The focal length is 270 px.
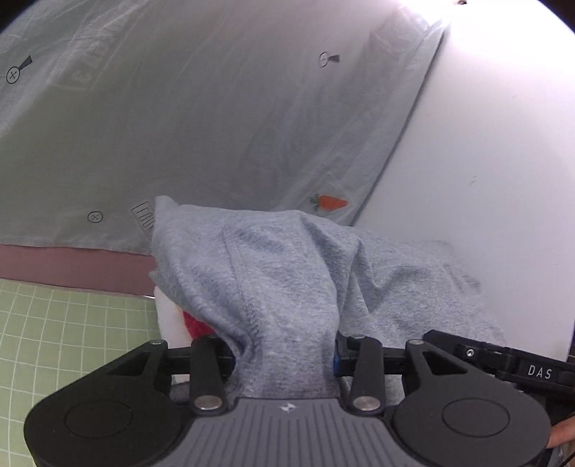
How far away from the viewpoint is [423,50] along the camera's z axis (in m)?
0.342

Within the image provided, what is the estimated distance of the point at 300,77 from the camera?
14.05 inches

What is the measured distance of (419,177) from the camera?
0.381 meters

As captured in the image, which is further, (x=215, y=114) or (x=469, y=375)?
(x=215, y=114)

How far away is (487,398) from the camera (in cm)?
5.0

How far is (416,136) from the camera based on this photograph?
38.4cm

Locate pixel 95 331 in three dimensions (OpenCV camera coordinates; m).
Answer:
(-0.267, 0.098, 0.296)

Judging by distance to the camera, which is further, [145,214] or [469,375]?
[145,214]

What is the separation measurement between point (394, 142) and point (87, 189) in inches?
21.57

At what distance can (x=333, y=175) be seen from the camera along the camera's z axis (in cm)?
47.0

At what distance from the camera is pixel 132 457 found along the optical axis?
0.120ft

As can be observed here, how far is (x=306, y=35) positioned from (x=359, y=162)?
0.247 meters

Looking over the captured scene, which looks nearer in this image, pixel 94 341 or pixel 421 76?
pixel 94 341

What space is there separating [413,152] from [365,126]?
0.316 ft

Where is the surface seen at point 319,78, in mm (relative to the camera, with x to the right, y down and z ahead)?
(53, -298, 361)

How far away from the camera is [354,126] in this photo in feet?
1.365

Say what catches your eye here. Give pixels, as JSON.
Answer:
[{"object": "folded grey garment", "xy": [273, 284]}]

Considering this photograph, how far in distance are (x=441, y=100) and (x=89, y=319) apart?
26.01 inches
